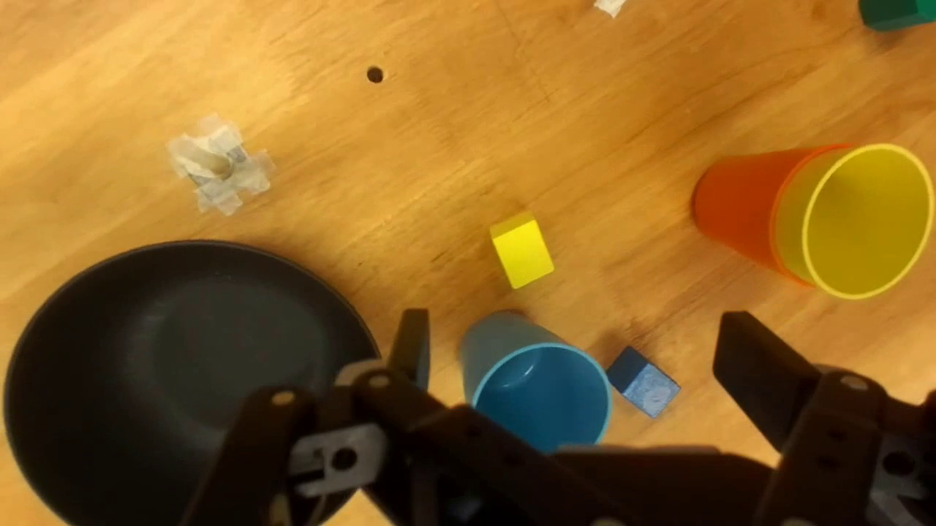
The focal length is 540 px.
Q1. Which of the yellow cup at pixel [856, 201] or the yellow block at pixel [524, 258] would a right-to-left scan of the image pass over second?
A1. The yellow block

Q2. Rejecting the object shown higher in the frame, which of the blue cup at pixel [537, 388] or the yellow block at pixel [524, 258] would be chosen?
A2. The blue cup

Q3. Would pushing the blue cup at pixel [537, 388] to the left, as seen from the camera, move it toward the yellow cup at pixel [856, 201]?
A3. No

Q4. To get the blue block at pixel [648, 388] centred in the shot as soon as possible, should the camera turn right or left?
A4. Right

